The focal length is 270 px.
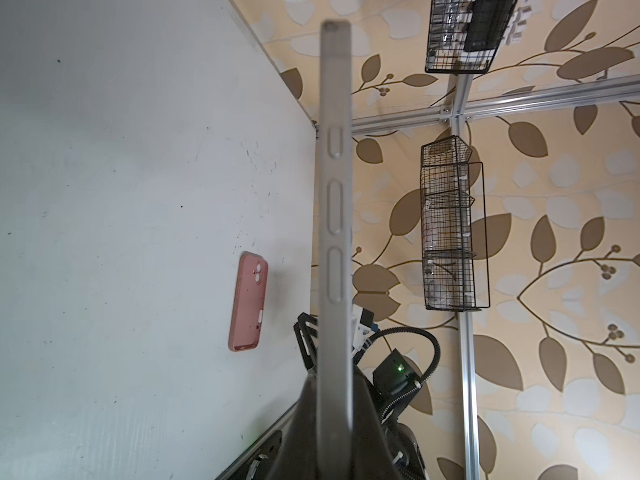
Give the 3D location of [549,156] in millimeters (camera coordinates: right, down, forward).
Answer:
(595, -201, 662)

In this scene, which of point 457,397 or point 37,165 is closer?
point 37,165

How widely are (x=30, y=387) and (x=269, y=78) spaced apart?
56.7 centimetres

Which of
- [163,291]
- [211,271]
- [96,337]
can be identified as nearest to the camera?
[96,337]

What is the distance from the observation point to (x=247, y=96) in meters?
0.505

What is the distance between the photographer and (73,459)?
0.251 m

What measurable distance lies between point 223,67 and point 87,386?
432 mm

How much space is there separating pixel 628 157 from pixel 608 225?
0.164 metres

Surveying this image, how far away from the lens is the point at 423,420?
2.223ft

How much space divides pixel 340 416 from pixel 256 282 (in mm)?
471

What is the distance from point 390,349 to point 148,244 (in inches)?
24.94

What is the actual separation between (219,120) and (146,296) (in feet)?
0.877

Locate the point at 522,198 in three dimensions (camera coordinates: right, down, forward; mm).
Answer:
(526, -101, 669)

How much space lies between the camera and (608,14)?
0.472m

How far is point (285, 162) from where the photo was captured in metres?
0.639

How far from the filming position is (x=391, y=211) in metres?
0.791

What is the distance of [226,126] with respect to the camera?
0.448 metres

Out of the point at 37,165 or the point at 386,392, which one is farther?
the point at 386,392

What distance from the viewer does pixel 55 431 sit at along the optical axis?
24.0cm

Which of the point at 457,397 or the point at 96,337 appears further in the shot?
the point at 457,397

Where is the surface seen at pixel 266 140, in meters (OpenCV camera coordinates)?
(-0.108, -0.191, 0.561)

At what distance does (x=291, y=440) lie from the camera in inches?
2.61

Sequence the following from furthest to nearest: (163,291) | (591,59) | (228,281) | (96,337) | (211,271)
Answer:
(591,59) > (228,281) > (211,271) > (163,291) > (96,337)
